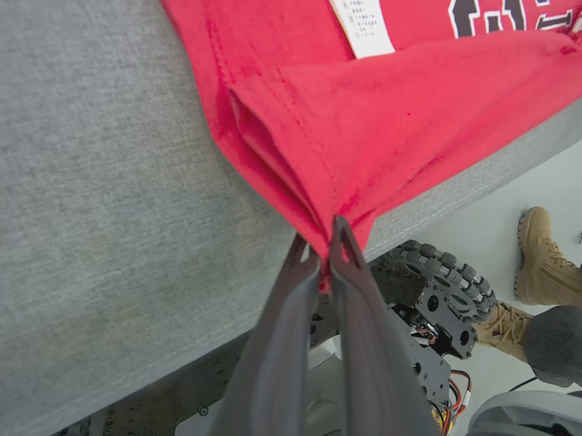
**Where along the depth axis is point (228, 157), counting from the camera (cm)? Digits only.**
10.7

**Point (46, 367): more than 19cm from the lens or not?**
no

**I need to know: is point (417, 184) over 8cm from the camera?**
yes

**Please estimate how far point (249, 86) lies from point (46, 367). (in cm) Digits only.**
11.7

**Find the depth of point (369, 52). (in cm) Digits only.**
12.6

